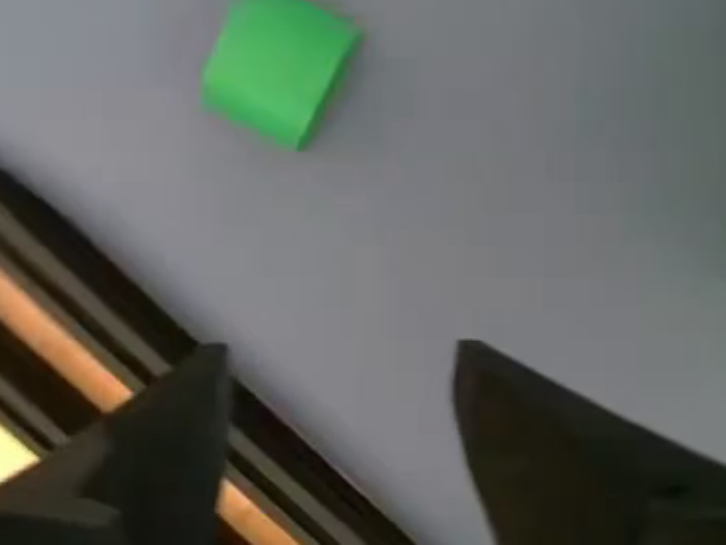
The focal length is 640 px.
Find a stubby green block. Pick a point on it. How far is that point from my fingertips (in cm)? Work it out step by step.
Where the fingertips would meet: at (355, 371), depth ≈ 11.0 cm
Stubby green block: at (282, 61), depth ≈ 17.0 cm
Forward = object depth - fingertip depth = 17.0 - 11.0 = 6.0 cm
Right of the fingertips ≈ -1.4 cm
Down from the fingertips ≈ -7.2 cm
Total distance = sqrt(forward^2 + right^2 + down^2) = sqrt(6.0^2 + (-1.4)^2 + (-7.2)^2) = 9.5 cm
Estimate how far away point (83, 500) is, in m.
0.06
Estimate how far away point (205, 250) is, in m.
0.22
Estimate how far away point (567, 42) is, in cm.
16.7
